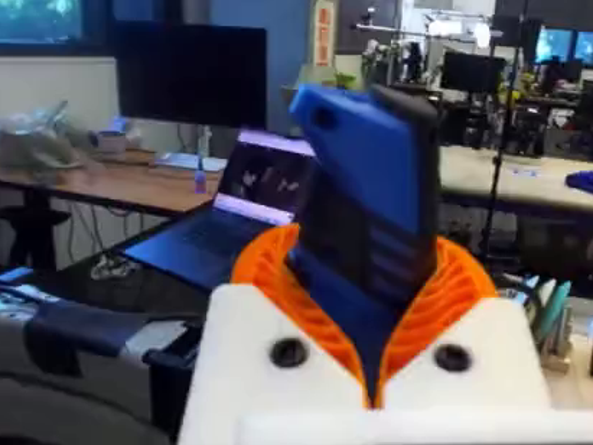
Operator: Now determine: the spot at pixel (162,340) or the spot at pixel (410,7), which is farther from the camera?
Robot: the spot at pixel (410,7)
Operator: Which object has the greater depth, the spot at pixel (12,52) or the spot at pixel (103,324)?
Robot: the spot at pixel (12,52)
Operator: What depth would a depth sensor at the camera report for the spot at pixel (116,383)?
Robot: approximately 15.9 in
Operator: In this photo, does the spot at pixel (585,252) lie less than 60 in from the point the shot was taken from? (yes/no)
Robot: no
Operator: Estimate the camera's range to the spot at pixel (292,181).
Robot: approximately 44.9 in
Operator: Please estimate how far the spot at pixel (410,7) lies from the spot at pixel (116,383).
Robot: approximately 235.1 in
